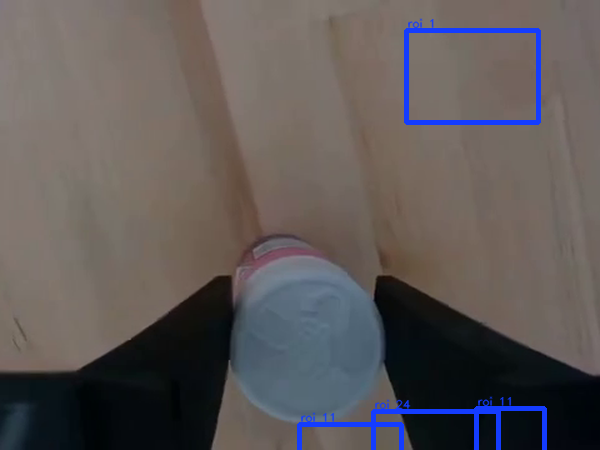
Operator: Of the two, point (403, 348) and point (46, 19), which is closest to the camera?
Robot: point (403, 348)
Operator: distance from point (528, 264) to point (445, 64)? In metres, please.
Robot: 0.10 meters
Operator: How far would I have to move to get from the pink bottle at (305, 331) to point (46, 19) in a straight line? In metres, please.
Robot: 0.16 meters
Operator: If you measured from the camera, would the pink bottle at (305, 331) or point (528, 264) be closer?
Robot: the pink bottle at (305, 331)
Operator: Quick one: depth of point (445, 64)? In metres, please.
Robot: 0.18 meters
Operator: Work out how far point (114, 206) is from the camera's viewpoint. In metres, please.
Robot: 0.16 meters
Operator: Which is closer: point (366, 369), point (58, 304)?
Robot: point (366, 369)
